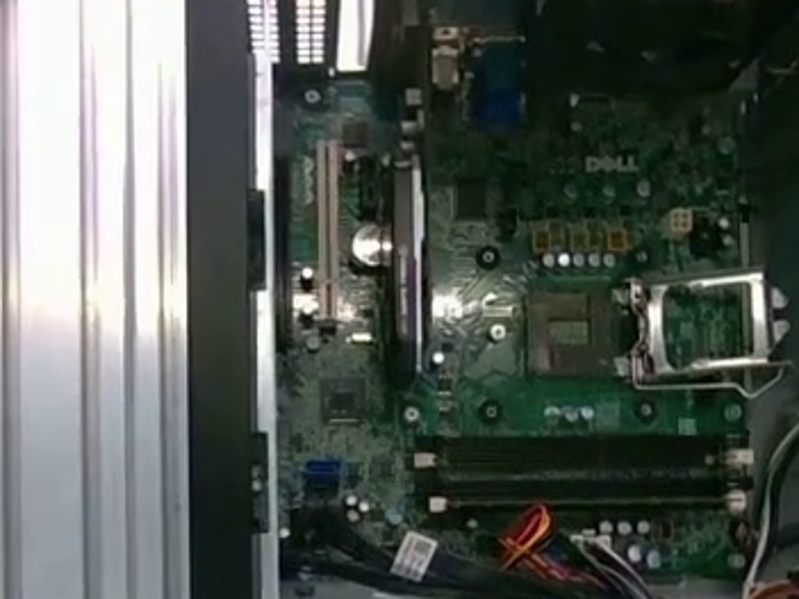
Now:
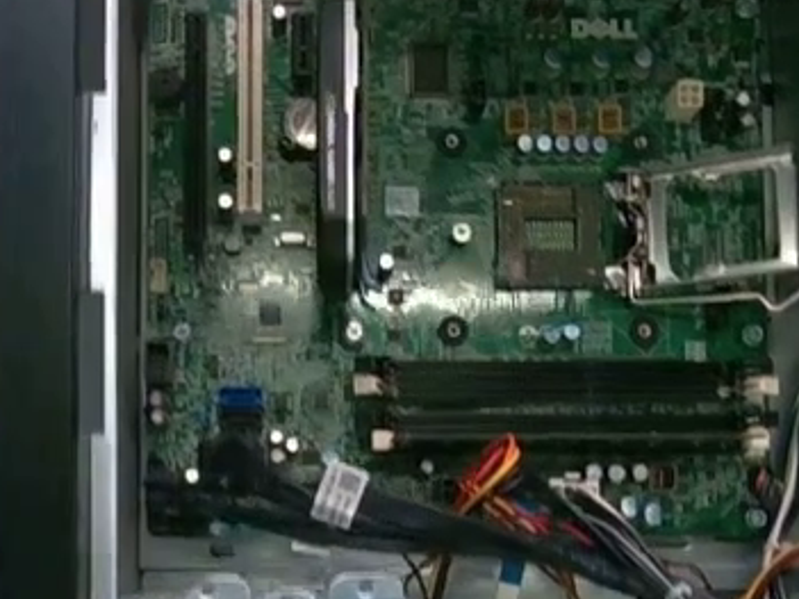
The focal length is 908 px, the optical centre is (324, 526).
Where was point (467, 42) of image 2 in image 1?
[501, 176]
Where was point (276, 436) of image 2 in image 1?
[351, 499]
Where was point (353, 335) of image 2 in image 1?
[411, 417]
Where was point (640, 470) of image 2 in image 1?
[643, 525]
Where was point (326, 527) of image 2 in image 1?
[401, 579]
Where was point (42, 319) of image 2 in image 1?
[228, 455]
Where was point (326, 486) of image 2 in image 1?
[404, 550]
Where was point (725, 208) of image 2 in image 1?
[710, 309]
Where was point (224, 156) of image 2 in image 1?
[306, 273]
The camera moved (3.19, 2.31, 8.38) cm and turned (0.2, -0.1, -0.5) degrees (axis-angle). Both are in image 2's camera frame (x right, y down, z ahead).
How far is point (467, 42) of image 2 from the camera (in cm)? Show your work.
Same point in image 1: (501, 176)
Lens distortion: small
Without the rotation = (501, 176) rotated by (-0.2, 0.1, 0.5) degrees = (505, 181)
Parallax in y = 181 - 42 = 139 px
Pixels from centre = 181 - 526 = -345 px
Depth = (focal length × move down - pixels from centre × move ahead) / parallax = (908 × 2.31 - (-345) × 8.38) / 139 = (2097.48 - (-2891.1)) / 139 = 4988.58 / 139 = 35.9 cm
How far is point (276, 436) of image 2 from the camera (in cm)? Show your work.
Same point in image 1: (351, 499)
Lens distortion: small
Without the rotation = (351, 499) rotated by (-0.2, 0.1, 0.5) degrees = (353, 502)
Parallax in x = 353 - 276 = 77 px
Pixels from centre = 353 - 324 = 29 px
Depth = (focal length × move right - pixels from centre × move ahead) / parallax = (908 × 3.19 - 29 × 8.38) / 77 = (2896.52 - 243.02) / 77 = 2653.5 / 77 = 34.5 cm
